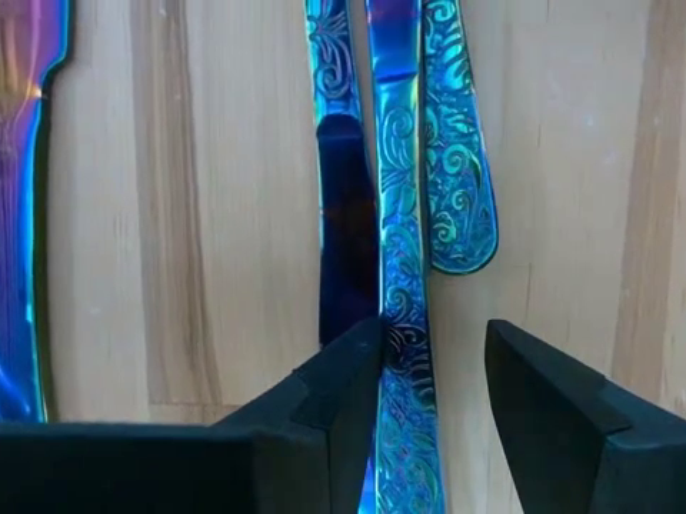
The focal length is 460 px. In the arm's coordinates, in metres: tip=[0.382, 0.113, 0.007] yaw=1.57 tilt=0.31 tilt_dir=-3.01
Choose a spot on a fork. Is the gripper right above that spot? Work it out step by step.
Fork: pixel (17, 214)
Where the gripper would land: (434, 342)
Offset right in the picture ≈ -0.097 m
Offset up in the picture ≈ 0.032 m
Picture right, in the arm's axes = (cos(yaw), sin(yaw)) = (cos(1.57), sin(1.57)) = (0.001, 1.000)
Picture up, in the arm's axes = (-sin(yaw), cos(yaw)) = (-1.000, 0.001)
Move = offset right × picture right + offset up × picture up = -0.097 × (0.001, 1.000) + 0.032 × (-1.000, 0.001) = (-0.032, -0.097) m
Target = tip + move = (0.382, 0.113) + (-0.032, -0.097) = (0.350, 0.016) m
Distance to move = √((-0.032)² + (-0.097)²) = 0.102 m
Lined up (within 0.02 m)? 0.102 ≥ 0.02, so no
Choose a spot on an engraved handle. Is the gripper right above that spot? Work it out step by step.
Engraved handle: pixel (402, 257)
Where the gripper would land: (434, 342)
Offset right in the picture ≈ -0.007 m
Offset up in the picture ≈ 0.021 m
Picture right, in the arm's axes = (cos(yaw), sin(yaw)) = (cos(1.57), sin(1.57)) = (0.001, 1.000)
Picture up, in the arm's axes = (-sin(yaw), cos(yaw)) = (-1.000, 0.001)
Move = offset right × picture right + offset up × picture up = -0.007 × (0.001, 1.000) + 0.021 × (-1.000, 0.001) = (-0.021, -0.007) m
Target = tip + move = (0.382, 0.113) + (-0.021, -0.007) = (0.361, 0.106) m
Distance to move = √((-0.021)² + (-0.007)²) = 0.022 m
Lined up (within 0.02 m)? 0.022 ≥ 0.02, so no
